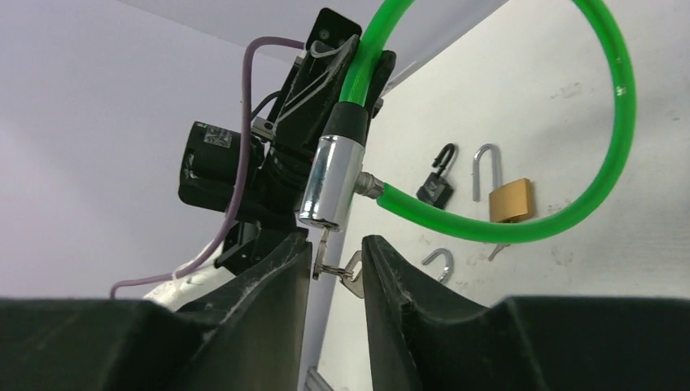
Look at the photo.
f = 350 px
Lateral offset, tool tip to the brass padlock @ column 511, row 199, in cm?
right by 20.3

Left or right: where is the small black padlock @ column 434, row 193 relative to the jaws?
right

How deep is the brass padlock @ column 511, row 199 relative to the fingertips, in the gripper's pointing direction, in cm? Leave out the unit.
18.2

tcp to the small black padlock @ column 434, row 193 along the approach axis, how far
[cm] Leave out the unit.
27.4

